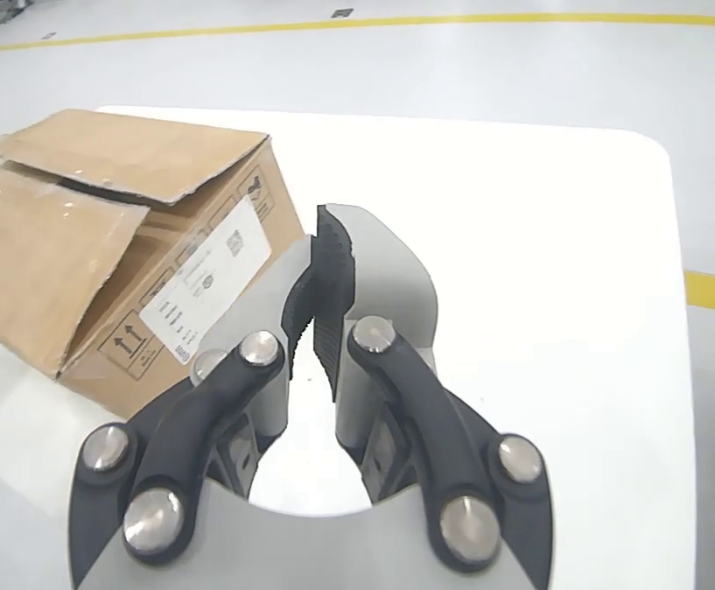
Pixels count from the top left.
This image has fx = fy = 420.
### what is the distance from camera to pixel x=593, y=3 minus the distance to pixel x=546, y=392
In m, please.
The gap is 1.520 m.

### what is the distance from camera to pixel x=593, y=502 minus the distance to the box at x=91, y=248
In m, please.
The gap is 0.040 m.

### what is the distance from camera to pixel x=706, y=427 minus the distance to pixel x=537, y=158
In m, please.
The gap is 0.368 m.

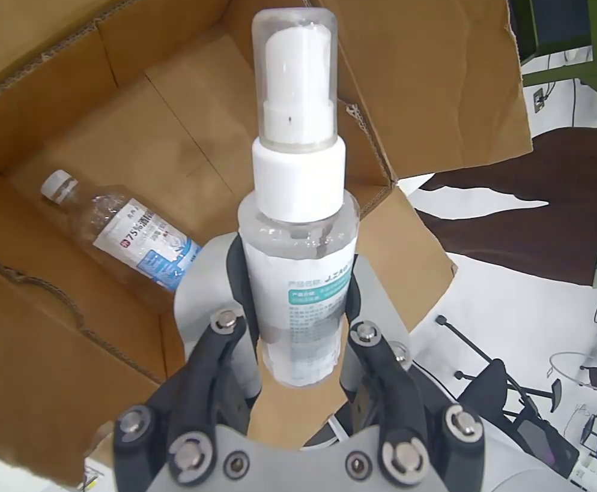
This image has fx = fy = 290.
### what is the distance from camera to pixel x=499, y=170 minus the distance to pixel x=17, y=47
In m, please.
The gap is 0.689 m.

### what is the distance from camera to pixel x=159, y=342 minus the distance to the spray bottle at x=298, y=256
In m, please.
The gap is 0.198 m.

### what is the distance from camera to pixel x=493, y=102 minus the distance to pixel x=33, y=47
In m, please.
The gap is 0.053 m.

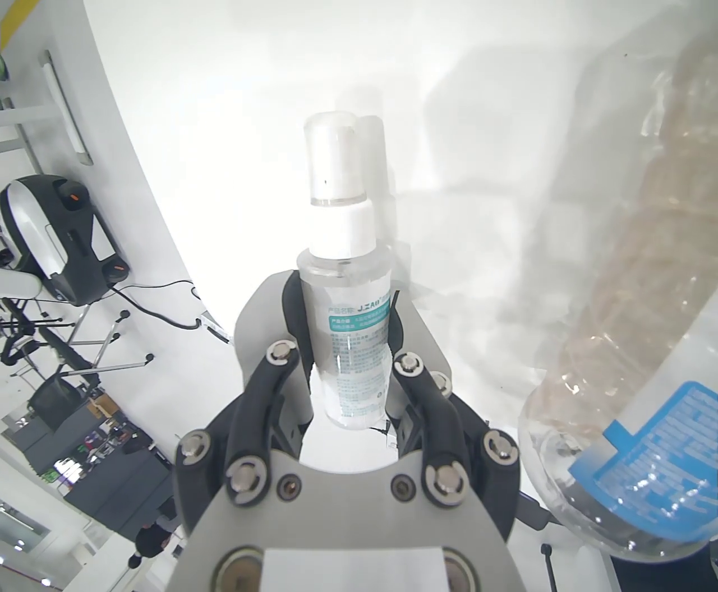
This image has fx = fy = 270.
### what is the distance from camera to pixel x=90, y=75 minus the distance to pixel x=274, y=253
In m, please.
The gap is 0.746 m.

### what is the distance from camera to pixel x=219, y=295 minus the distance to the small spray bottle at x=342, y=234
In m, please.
The gap is 0.101 m.

